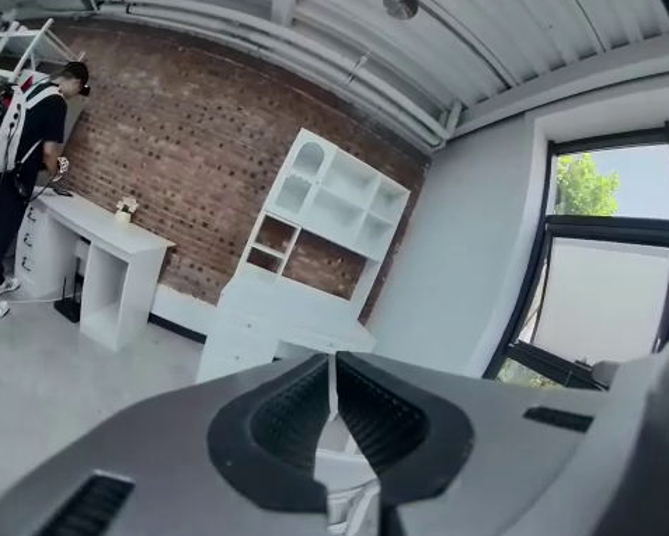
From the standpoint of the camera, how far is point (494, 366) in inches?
42.11

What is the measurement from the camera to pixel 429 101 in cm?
154.5

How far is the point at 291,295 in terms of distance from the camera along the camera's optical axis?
1.512 metres

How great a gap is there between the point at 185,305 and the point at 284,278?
0.849m

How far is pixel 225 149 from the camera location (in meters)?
1.393

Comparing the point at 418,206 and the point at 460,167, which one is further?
the point at 418,206

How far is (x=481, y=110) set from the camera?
125.1 cm

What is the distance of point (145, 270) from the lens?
3.589 feet

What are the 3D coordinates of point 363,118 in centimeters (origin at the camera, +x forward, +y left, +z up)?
(165.3, -27.9, 136.4)

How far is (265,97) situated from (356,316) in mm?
1964

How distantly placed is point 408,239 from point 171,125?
2.297 meters

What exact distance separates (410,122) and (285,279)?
1.689 metres

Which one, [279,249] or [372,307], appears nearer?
[279,249]

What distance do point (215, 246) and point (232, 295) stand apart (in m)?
0.695

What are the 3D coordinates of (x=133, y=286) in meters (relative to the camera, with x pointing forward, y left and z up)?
(1.009, 1.223, -0.149)

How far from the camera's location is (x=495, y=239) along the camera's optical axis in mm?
1101

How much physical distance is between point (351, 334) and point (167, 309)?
1468 millimetres

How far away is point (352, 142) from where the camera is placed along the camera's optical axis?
5.488 feet

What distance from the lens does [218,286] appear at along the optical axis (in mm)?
1596

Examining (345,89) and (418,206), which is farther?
(418,206)

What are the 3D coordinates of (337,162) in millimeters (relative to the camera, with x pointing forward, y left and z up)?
(1528, -25, 827)
